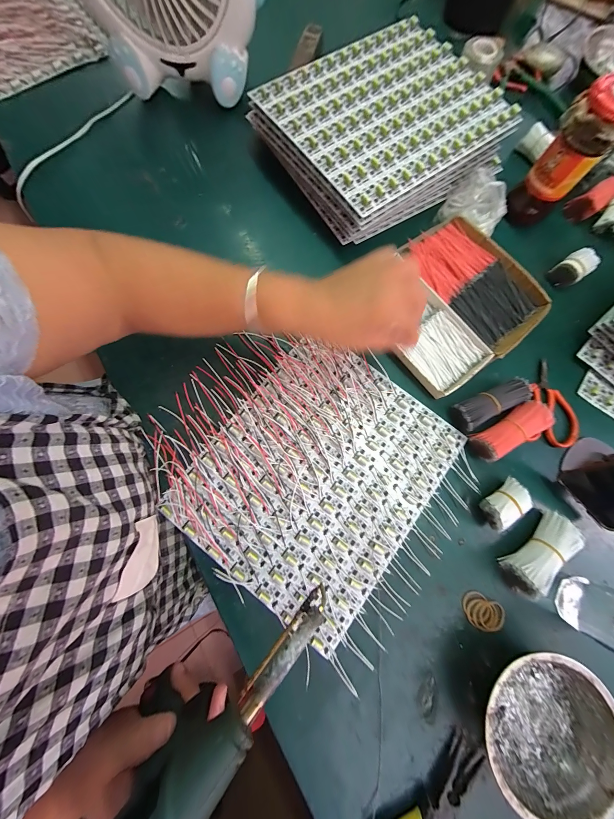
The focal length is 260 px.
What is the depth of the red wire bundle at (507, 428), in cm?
31.3
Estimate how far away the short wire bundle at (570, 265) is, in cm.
37.8
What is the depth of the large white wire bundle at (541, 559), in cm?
29.1
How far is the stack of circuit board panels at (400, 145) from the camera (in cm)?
38.3
